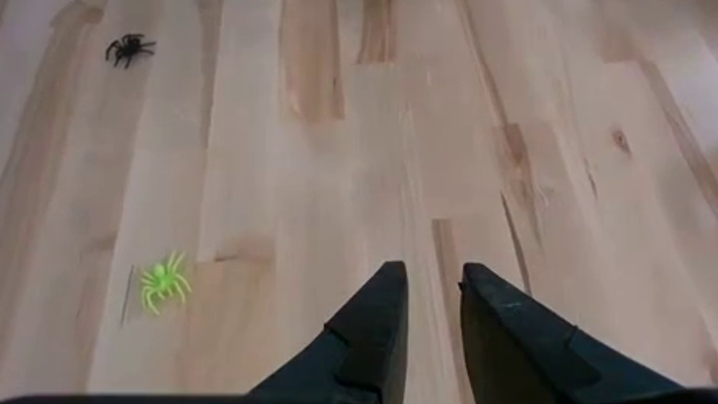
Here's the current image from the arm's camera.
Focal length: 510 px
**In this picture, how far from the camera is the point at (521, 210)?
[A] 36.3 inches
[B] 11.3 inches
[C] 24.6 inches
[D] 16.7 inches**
[B] 11.3 inches

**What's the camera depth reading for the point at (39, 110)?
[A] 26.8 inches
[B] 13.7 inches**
[B] 13.7 inches

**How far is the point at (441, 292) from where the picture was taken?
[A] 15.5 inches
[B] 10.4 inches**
[B] 10.4 inches

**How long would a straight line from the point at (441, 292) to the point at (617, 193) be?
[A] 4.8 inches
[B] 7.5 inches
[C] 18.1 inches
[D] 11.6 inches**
[A] 4.8 inches

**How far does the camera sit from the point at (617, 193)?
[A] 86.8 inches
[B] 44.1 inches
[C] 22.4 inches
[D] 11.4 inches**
[D] 11.4 inches

